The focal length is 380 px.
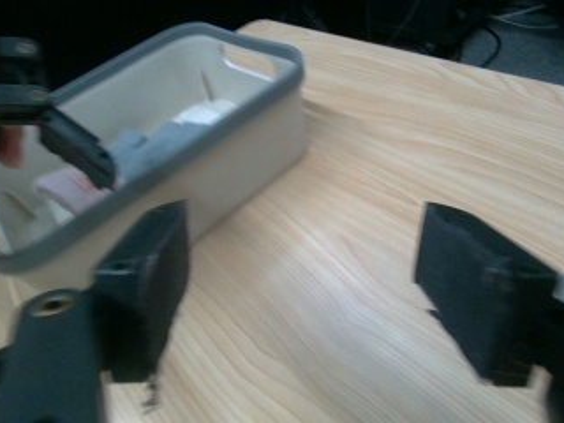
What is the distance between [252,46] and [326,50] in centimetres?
17.6

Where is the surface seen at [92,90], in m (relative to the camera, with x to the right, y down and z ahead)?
(-0.186, -0.119, 0.367)

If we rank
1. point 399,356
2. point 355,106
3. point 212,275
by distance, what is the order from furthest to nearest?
point 355,106 > point 212,275 > point 399,356

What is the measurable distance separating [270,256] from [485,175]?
175 mm

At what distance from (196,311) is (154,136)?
198 millimetres

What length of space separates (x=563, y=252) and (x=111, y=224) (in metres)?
0.283

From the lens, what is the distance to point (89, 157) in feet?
0.552

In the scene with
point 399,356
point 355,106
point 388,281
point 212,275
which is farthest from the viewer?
point 355,106

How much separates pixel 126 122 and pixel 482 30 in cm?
167.1

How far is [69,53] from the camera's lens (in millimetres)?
824

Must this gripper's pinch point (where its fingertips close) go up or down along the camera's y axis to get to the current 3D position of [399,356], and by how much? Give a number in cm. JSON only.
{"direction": "down", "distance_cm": 7.6}

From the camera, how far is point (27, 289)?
0.310 m

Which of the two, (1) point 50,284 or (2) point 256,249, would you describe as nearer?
(1) point 50,284

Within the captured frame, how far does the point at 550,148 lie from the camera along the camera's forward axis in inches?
11.92

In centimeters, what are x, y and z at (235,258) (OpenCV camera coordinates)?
(-3.6, 3.5, 29.0)

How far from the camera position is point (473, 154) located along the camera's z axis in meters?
0.315

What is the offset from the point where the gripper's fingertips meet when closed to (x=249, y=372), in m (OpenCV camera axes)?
(-0.024, 0.091, 0.117)

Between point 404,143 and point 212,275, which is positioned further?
point 404,143

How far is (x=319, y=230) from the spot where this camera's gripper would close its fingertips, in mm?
182

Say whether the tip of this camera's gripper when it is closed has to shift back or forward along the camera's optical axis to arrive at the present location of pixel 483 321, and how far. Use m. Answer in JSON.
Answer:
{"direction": "back", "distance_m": 0.038}

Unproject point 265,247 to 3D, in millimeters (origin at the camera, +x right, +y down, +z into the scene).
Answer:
(-13, 27, 292)

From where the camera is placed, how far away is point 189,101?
44.2 cm

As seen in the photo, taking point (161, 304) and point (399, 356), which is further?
point (399, 356)

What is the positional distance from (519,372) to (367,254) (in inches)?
7.75

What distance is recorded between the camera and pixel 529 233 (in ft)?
0.846

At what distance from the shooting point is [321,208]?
30.7 centimetres

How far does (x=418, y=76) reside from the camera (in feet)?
1.329
